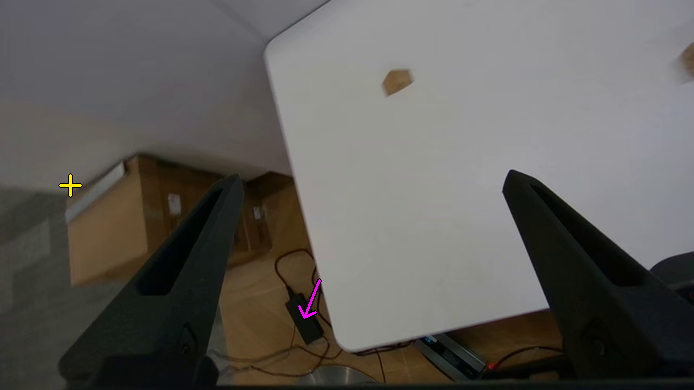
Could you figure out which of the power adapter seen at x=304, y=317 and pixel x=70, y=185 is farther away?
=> The power adapter seen at x=304, y=317
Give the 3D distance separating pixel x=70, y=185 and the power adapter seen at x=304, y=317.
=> Approximately 94.4 cm
